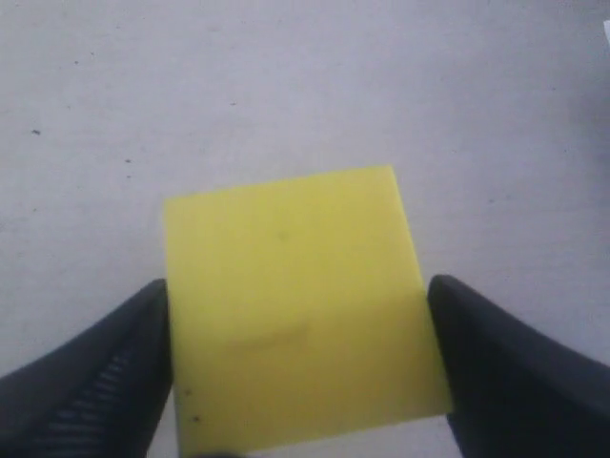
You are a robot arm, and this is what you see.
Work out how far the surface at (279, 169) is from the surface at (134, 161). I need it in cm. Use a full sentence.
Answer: distance from the surface at (279, 169) to the surface at (134, 161) is roughly 5.8 centimeters
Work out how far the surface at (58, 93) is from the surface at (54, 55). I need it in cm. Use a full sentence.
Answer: distance from the surface at (58, 93) to the surface at (54, 55) is roughly 2.0 centimeters
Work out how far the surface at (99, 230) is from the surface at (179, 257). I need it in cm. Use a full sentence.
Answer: distance from the surface at (99, 230) to the surface at (179, 257) is roughly 8.1 centimeters
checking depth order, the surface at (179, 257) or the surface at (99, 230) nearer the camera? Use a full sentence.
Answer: Between the surface at (99, 230) and the surface at (179, 257), the nearer to the camera turns out to be the surface at (179, 257).
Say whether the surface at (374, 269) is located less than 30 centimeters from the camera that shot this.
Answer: yes
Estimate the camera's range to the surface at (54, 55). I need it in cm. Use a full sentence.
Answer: The surface at (54, 55) lies at roughly 20.2 centimeters from the camera.
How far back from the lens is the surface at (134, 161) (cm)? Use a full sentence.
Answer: The surface at (134, 161) appears at a camera distance of 18.6 centimeters.
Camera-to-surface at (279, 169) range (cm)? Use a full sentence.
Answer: Relative to the camera, the surface at (279, 169) sits at a depth of 18.7 centimeters.
